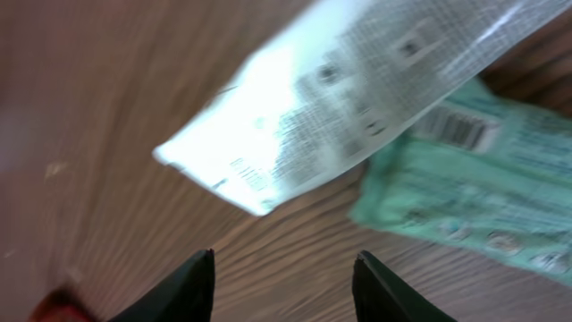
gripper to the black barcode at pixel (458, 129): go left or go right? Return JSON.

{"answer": "right"}

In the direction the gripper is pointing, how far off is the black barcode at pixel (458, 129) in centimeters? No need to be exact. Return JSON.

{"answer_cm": 3}

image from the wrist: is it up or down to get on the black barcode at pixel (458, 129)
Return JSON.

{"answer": "up"}

